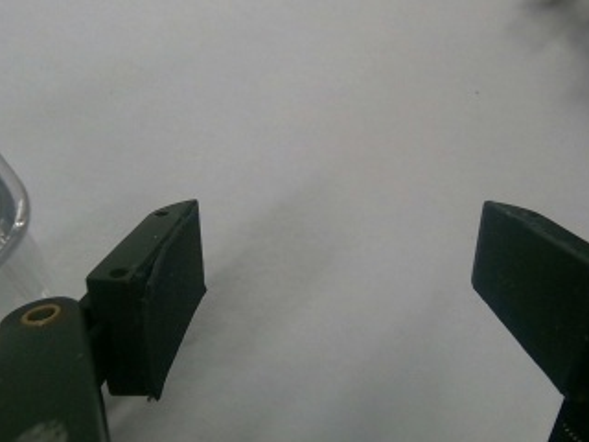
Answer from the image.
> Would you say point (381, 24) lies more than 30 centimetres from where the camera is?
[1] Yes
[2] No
2
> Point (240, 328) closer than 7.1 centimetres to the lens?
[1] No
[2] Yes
1
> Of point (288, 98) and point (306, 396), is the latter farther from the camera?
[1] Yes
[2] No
2
